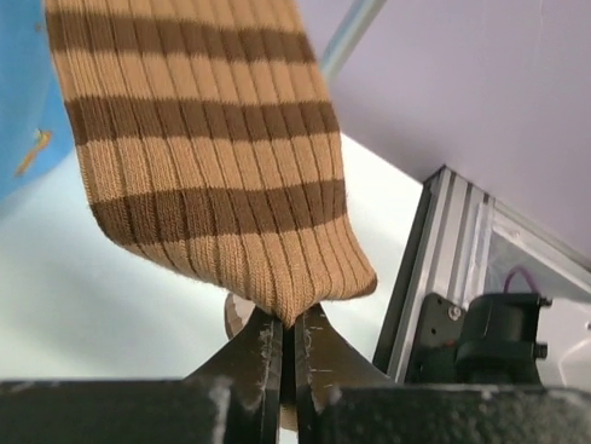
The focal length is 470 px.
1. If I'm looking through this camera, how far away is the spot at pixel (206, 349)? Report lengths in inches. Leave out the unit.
16.0
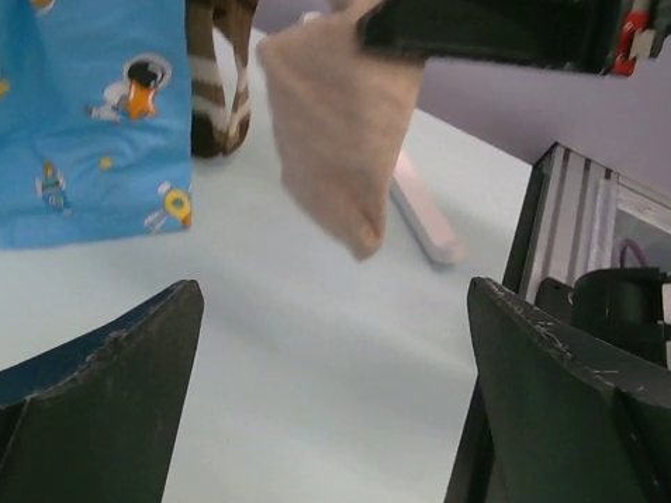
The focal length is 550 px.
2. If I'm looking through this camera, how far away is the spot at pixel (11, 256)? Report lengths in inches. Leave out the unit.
18.1
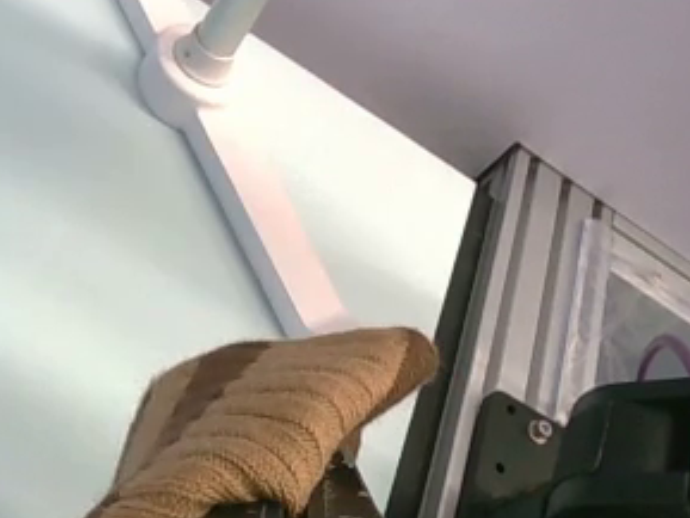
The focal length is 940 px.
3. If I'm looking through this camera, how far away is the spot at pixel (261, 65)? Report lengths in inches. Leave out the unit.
23.3
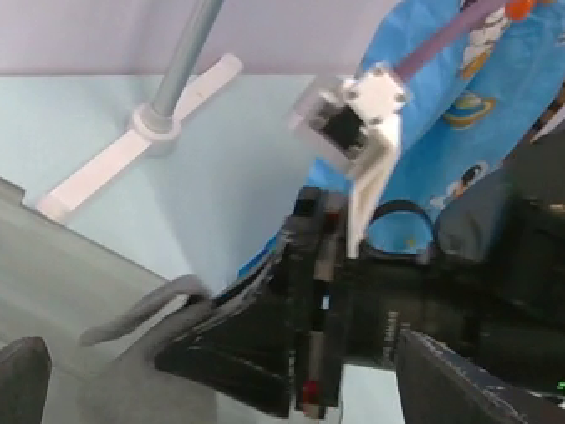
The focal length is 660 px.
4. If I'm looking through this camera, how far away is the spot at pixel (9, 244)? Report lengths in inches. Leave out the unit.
20.0
